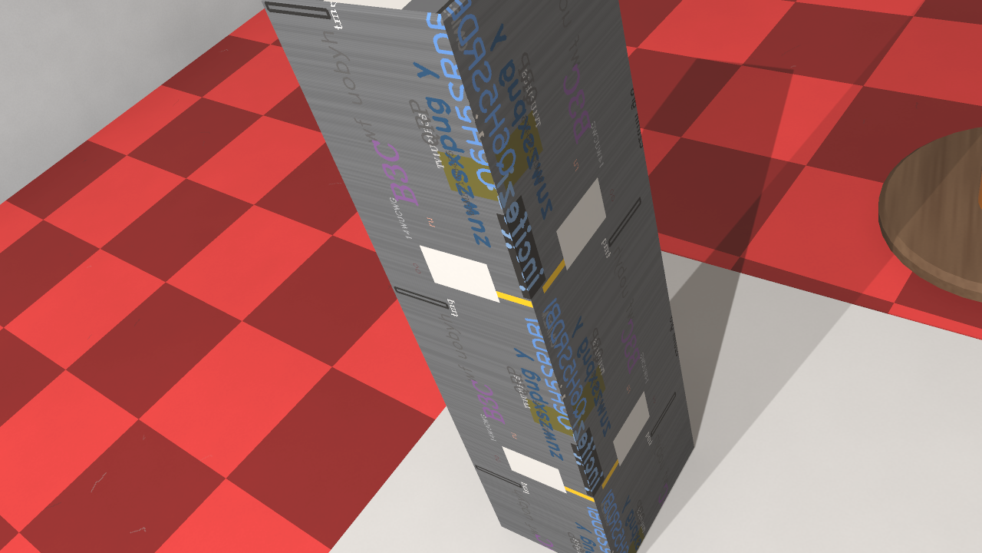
Quick one: the spot at pixel (112, 31) nearer the lens than the spot at pixel (584, 51)? no
Quick one: the spot at pixel (174, 482) nearer the lens than the spot at pixel (381, 189)? no
Looking at this photo, what's the depth of the spot at pixel (394, 153)? Roughly is fine. 17 centimetres
i need the depth for the spot at pixel (380, 173)
Roughly is fine. 18 centimetres
How far into the scene is the spot at pixel (374, 99), counting from the camera? Roughly is fine. 16 centimetres
Could you tell me how far apart the spot at pixel (380, 173) and the spot at pixel (174, 482) really are? Roughly is fine. 19 centimetres
